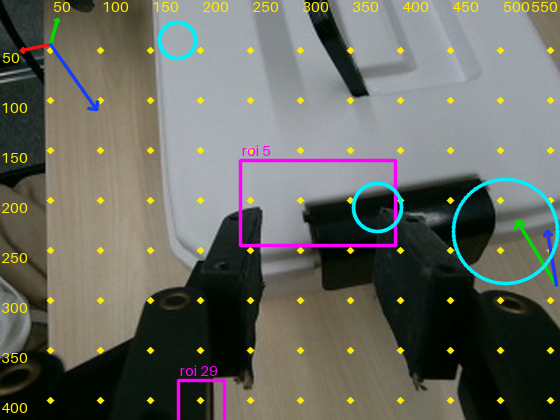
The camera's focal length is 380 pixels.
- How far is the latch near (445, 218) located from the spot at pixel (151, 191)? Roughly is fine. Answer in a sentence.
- I'd say 239 mm.
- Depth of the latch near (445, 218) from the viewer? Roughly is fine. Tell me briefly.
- Looks like 142 mm.
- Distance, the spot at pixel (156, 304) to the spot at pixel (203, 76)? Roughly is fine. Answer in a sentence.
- It comes to 127 mm.
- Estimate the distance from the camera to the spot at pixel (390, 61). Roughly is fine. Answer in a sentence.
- It's about 172 mm away.
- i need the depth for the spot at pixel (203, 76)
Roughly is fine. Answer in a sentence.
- It's 168 mm away.
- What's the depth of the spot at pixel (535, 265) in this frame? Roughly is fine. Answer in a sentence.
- The camera is 279 mm from the spot at pixel (535, 265).
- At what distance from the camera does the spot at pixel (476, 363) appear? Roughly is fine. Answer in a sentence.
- I'd estimate 67 mm.
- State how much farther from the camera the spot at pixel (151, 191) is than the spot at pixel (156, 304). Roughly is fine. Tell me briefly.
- Roughly 244 mm farther from the camera.
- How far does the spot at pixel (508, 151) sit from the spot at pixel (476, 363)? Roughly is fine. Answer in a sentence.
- I'd say 114 mm.
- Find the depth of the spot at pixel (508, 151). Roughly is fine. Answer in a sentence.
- That's 151 mm.
